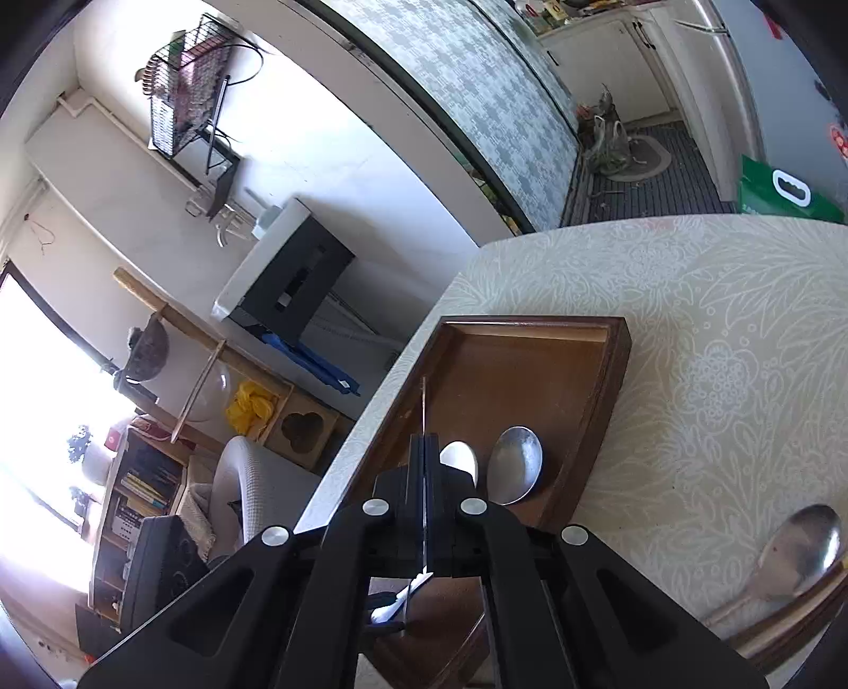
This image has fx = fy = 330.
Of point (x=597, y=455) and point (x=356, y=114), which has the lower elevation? Point (x=597, y=455).
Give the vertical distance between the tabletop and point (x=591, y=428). 2.3 cm.
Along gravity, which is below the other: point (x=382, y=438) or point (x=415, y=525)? Point (x=382, y=438).
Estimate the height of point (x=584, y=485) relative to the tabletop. 0.0 cm.
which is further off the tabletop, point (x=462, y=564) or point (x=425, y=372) Point (x=462, y=564).
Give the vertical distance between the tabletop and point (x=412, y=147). 12.7 cm.
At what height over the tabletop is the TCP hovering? 10.3 cm.
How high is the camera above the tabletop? 19.6 cm.
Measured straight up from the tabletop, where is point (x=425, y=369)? 2.0 cm.
